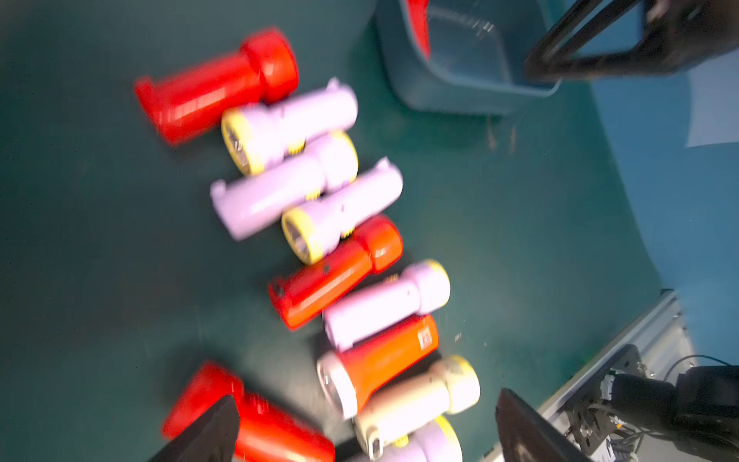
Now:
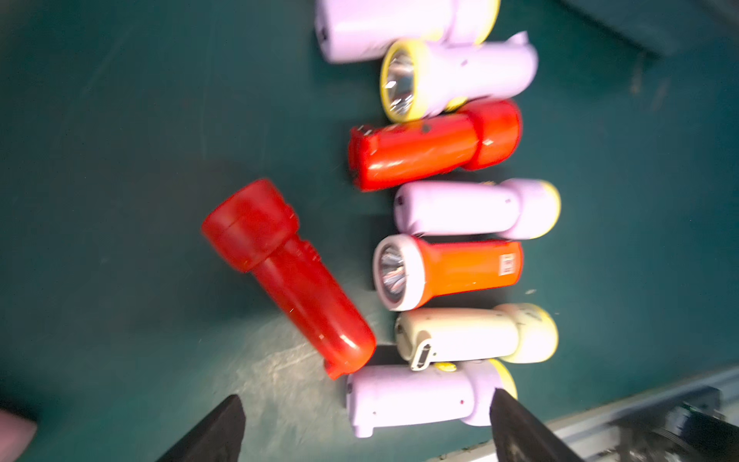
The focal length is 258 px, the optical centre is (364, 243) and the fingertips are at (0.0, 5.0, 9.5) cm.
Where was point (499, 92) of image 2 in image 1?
[378, 207]
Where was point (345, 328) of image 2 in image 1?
[302, 456]
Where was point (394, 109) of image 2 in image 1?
[300, 254]
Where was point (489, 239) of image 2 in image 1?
[409, 315]
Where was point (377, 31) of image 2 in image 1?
[267, 209]
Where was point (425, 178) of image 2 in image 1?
[339, 298]
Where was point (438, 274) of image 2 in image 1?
[371, 374]
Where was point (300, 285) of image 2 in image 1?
[257, 438]
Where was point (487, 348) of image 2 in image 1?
[427, 413]
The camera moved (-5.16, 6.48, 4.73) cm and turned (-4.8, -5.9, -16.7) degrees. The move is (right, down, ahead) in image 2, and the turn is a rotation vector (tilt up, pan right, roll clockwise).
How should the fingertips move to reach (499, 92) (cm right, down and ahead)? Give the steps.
In image 1: (378, 207)
Lens distortion: small
With the camera's turn undone = (378, 207) rotated by (4.8, 5.9, 16.7) degrees = (418, 194)
Parallax in y = 194 - 92 = 102 px
Pixels from centre = 194 - 243 = -49 px
Depth = (focal length * move down - pixels from centre * move ahead) / parallax = (258 * 6.48 - (-49) * 4.73) / 102 = (1671.84 - (-231.77)) / 102 = 1903.61 / 102 = 18.7 cm
Right of the camera ≈ 9.8 cm
Down from the camera ≈ -10.3 cm
Offset = (right, down, depth) - fingertips = (9.8, -10.3, 18.7) - (0.0, 5.0, 9.5) = (9.8, -15.3, 9.2) cm
Between the fingers? no
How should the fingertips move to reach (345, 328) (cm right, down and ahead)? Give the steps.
In image 1: (302, 456)
Lens distortion: small, but non-square pixels can throw off triangulation
Depth ≈ 15.3 cm
Right of the camera ≈ -1.2 cm
Down from the camera ≈ 4.7 cm
Offset = (right, down, depth) - fingertips = (-1.2, 4.7, 15.3) - (0.0, 5.0, 9.5) = (-1.2, -0.3, 5.8) cm
Between the fingers? no
